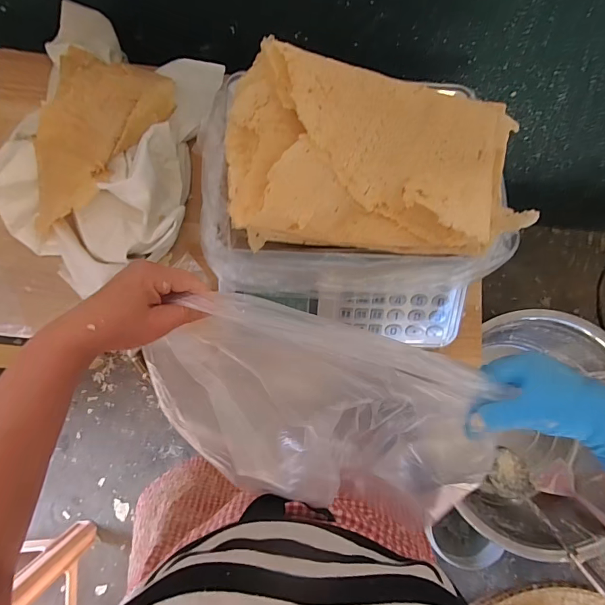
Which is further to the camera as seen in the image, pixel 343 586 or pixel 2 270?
pixel 2 270

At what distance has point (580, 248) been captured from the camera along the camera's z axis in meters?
1.473

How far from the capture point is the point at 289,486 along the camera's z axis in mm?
343

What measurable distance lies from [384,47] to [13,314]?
74.6cm

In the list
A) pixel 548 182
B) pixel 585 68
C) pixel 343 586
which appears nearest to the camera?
pixel 343 586

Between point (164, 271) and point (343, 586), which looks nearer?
point (343, 586)

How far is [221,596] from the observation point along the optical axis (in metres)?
0.241

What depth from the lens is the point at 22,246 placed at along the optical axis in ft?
1.854

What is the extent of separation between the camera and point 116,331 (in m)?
0.305

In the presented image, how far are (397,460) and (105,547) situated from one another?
1235 millimetres

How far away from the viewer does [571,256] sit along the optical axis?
1.465m

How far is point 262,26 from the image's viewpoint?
2.215 feet

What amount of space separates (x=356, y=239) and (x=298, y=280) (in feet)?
0.313

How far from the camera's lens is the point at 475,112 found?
41.5 centimetres

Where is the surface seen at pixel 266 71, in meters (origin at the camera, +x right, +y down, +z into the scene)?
(-0.037, -0.234, 0.391)

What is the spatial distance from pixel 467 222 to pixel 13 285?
24.37 inches

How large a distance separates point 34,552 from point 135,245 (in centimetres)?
105.1

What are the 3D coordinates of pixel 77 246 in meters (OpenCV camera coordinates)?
(-0.307, -0.077, 0.526)

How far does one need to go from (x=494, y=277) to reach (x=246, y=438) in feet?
4.306

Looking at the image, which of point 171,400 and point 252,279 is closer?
point 171,400

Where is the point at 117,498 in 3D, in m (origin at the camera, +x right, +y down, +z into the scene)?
(-0.582, 0.618, 1.214)

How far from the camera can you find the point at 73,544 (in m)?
1.118

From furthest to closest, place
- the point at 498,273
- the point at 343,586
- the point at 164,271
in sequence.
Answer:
the point at 498,273 → the point at 164,271 → the point at 343,586
